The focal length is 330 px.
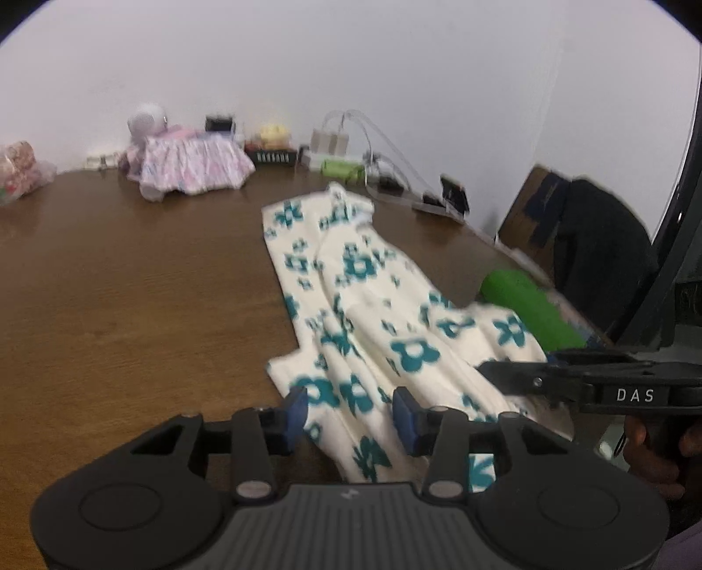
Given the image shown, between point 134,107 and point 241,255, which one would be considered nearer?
point 241,255

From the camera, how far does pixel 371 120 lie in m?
0.735

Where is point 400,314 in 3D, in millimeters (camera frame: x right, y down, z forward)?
(34, 0, 228)

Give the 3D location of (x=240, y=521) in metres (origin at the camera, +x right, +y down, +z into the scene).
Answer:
(-0.021, 0.039, 0.049)

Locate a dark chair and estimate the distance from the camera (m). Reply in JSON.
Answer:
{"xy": [588, 246], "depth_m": 0.628}

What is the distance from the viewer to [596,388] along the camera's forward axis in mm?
125

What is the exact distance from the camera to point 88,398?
0.141 m

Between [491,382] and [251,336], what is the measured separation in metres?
0.160

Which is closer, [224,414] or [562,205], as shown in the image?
[224,414]

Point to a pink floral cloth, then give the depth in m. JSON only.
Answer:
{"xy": [193, 165], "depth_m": 0.399}

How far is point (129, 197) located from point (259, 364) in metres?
0.376

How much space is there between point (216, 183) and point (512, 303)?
0.432m

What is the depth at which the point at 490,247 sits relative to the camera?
50.3cm

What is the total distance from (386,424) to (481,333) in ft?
0.316

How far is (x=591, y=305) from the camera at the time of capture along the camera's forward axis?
64.0cm

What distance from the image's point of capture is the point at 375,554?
4.2 cm

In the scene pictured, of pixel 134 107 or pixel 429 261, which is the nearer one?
pixel 429 261

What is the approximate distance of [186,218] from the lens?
0.343 meters

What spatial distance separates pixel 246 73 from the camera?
0.533 m
